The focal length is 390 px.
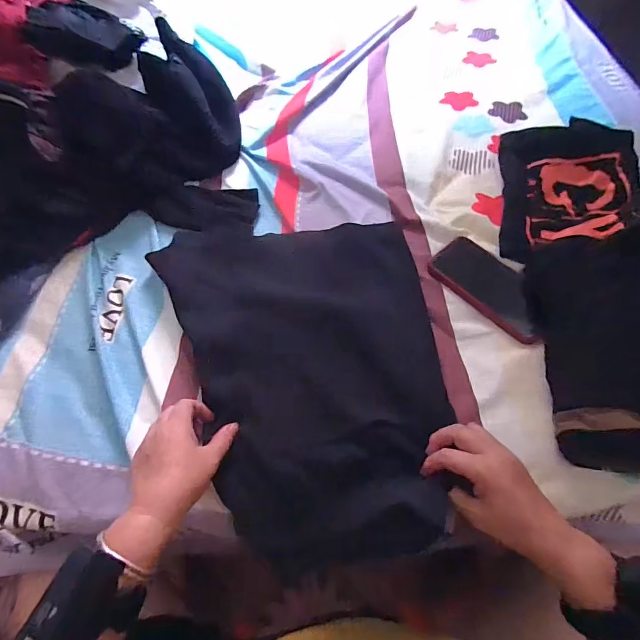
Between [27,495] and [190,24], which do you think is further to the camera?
[190,24]

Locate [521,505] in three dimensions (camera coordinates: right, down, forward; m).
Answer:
(0.169, 0.156, 0.327)

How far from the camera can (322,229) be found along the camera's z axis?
21.87 inches

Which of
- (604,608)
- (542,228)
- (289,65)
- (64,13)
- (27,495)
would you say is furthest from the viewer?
(289,65)

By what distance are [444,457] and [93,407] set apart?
14.82 inches

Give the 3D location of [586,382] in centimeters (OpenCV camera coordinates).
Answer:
(29.8, 7.1, 43.7)

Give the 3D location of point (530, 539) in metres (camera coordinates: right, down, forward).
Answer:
(0.172, 0.180, 0.319)

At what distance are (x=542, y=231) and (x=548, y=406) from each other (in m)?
0.232

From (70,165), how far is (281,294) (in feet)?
1.110

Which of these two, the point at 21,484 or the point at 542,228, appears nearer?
the point at 21,484

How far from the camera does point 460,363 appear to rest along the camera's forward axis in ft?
1.490

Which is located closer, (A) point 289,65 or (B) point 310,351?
(B) point 310,351

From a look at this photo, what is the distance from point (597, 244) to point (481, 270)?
13.4cm

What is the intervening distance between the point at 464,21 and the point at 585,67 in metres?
0.265

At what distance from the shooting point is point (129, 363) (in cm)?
45.1

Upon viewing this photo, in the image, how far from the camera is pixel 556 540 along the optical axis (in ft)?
1.021

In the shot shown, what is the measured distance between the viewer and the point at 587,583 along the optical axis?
0.973 feet

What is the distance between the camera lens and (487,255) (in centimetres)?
51.5

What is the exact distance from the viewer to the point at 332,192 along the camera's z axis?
0.586 m

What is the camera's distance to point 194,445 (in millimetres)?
356

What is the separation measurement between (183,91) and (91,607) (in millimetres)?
655

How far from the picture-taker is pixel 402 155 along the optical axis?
62.3 centimetres

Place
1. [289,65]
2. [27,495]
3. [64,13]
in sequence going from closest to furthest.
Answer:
[27,495] → [64,13] → [289,65]
